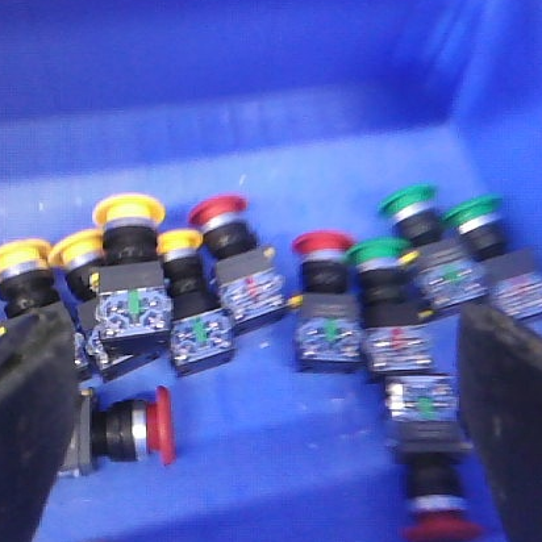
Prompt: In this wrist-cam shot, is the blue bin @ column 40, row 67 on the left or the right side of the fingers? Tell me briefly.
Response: The blue bin @ column 40, row 67? left.

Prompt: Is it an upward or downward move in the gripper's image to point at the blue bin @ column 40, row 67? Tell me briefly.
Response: Needs to go up.

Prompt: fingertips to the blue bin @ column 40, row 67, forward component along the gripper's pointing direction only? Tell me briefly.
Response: Roughly 289 mm ahead of the tips.

